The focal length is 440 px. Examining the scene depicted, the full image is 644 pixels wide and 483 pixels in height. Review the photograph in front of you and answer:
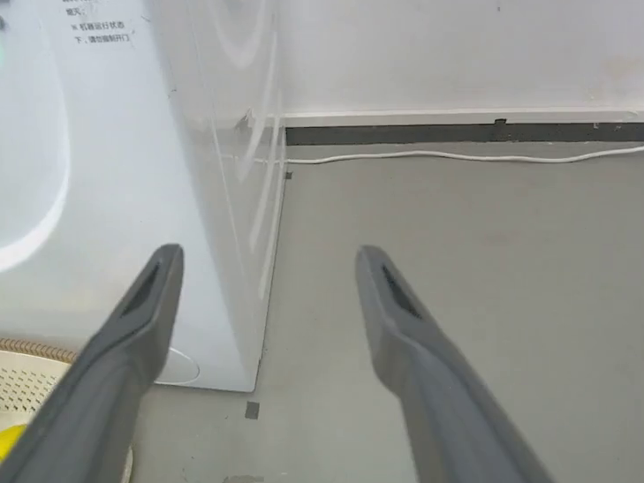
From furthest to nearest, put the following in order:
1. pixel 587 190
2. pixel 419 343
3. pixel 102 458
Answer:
pixel 587 190 → pixel 419 343 → pixel 102 458

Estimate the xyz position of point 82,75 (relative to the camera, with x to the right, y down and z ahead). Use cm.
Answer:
(-13.0, -9.1, 21.5)

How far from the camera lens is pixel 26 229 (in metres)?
0.334

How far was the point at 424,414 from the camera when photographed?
0.243 feet

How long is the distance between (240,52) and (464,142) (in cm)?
57.9

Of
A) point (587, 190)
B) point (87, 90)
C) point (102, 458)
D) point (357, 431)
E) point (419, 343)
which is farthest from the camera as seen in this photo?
point (587, 190)

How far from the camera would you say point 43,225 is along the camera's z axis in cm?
31.7

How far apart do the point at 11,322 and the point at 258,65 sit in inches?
15.80

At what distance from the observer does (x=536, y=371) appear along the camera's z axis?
57.3 centimetres

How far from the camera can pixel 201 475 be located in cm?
47.8

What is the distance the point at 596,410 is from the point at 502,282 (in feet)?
0.630

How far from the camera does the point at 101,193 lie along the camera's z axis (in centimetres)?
27.8

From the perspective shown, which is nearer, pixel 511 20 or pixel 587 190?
pixel 511 20

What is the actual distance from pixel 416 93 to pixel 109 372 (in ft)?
2.641

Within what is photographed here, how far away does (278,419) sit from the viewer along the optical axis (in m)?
0.526

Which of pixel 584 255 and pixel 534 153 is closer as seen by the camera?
pixel 584 255

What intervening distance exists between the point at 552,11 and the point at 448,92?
18.4 cm

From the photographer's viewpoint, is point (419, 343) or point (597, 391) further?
point (597, 391)

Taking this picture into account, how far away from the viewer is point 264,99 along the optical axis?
54.5cm

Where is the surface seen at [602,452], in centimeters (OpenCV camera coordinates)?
(30.3, 23.0, 51.0)

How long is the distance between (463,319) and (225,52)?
470 mm

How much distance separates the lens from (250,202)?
1.534 feet

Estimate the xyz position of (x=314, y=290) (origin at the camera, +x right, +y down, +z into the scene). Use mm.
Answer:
(-12, 72, 655)
